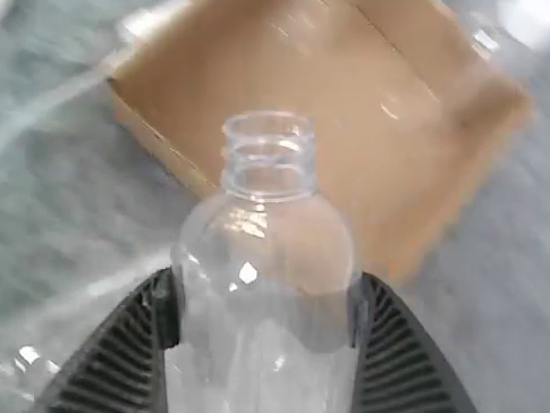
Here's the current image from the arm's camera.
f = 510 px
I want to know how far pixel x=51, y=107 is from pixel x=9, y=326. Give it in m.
about 0.109 meters
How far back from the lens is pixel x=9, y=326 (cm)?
about 24.5 centimeters
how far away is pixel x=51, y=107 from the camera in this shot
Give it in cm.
about 26.4 centimeters
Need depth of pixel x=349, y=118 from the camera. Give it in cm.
about 33.0 centimeters
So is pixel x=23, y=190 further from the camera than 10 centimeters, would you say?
yes
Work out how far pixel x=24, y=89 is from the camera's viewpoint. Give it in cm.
about 26.3 centimeters
